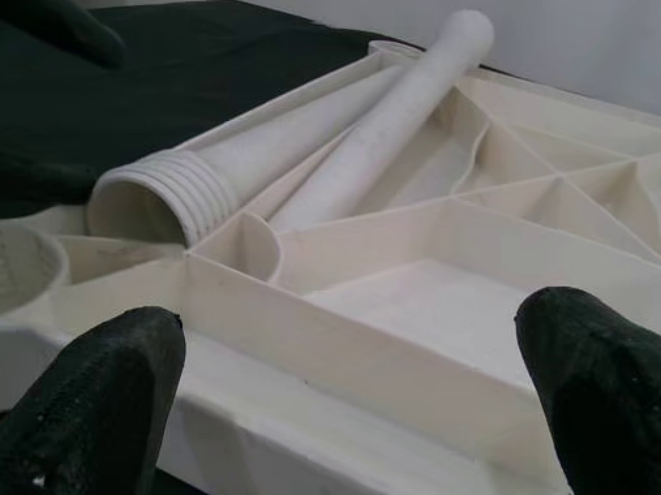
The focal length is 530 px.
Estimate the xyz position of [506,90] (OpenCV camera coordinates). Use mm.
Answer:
(136, -121, 417)

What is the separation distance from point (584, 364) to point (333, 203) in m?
0.167

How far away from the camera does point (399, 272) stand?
0.788 feet

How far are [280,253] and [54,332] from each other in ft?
0.263

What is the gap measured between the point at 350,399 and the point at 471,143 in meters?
0.236

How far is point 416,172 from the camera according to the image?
31.8 cm

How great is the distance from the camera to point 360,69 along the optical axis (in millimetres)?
384

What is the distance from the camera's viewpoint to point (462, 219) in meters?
0.254

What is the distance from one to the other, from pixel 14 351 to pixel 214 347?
62 millimetres

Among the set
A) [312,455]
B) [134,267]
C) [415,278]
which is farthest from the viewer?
[415,278]

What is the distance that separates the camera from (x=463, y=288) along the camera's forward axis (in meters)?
0.239

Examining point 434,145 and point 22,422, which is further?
point 434,145

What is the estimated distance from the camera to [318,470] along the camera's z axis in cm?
12.3

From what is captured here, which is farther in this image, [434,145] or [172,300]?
[434,145]

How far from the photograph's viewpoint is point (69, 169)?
0.193 m

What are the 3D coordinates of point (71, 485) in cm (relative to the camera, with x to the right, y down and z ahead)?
(-3.0, 2.7, 5.9)

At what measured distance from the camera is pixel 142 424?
77 millimetres

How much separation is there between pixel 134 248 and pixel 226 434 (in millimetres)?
79

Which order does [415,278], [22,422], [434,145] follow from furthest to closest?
[434,145] > [415,278] > [22,422]

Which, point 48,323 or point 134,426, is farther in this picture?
point 48,323

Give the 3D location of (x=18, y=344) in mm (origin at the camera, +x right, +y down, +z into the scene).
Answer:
(-86, 27, 142)

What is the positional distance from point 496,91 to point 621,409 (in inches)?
15.20

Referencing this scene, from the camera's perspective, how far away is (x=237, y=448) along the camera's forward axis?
0.130m
